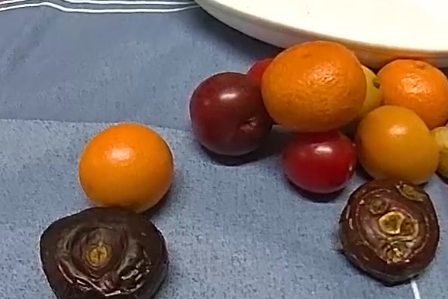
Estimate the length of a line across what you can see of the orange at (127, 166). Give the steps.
Real size ≈ 3.9 cm
Endpoints: (79, 159), (174, 173)
Size in pixels = √((174 − 79)² + (173 − 159)²) = 96 px
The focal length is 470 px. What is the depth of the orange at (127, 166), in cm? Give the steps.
Distance from the camera = focal length × real size / size in pixels = 470 × 3.9 / 96 = 19.1 cm
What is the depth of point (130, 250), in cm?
16.3
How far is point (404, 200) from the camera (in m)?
0.18
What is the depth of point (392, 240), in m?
0.17
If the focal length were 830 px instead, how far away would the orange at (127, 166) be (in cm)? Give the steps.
Distance from the camera = focal length × real size / size in pixels = 830 × 3.9 / 96 = 33.7 cm
